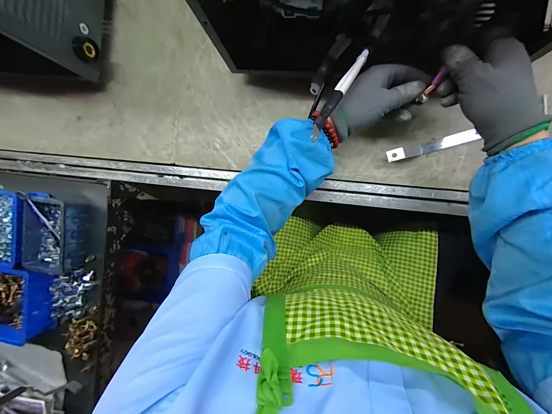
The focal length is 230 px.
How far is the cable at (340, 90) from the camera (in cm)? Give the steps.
Endpoints: (367, 49), (311, 139)
Physical size ≈ 12.6 cm
Size in the image = √((367 - 311)² + (139 - 49)²) = 106 px
Depth = focal length × physical size / size in the image = 230 × 12.6 / 106 = 27.3 cm
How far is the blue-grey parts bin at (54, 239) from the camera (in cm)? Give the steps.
Endpoints: (54, 198), (54, 274)
Physical size ≈ 15.7 cm
Size in the image = 274 - 198 = 76 px
Depth = focal length × physical size / size in the image = 230 × 15.7 / 76 = 47.5 cm
